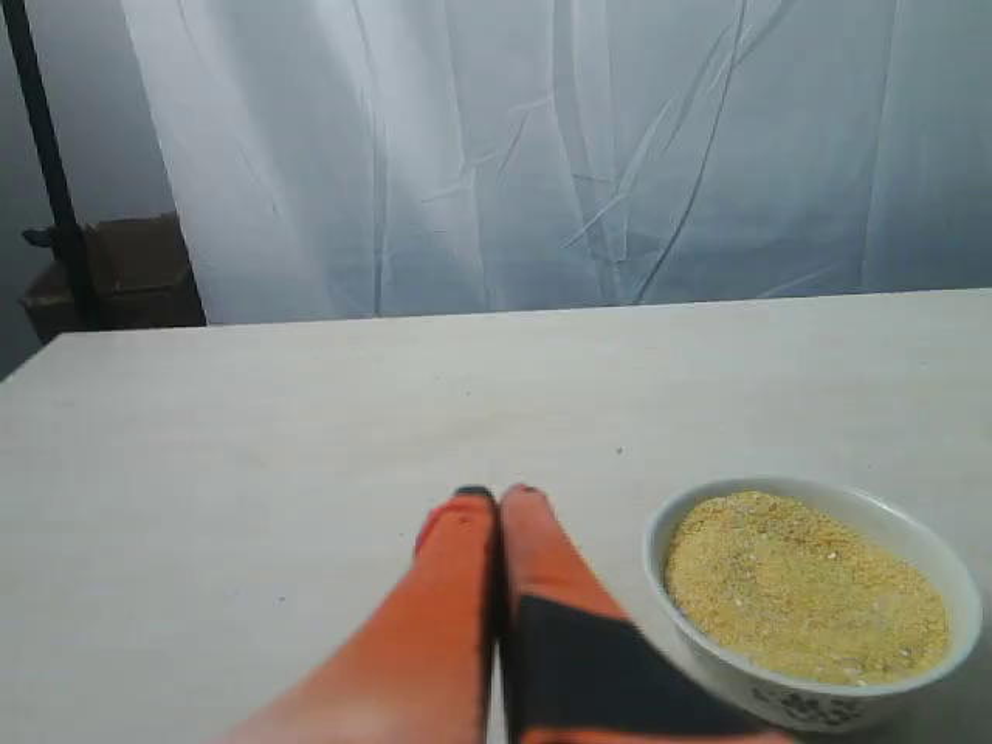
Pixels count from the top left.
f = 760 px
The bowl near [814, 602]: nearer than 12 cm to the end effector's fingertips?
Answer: No
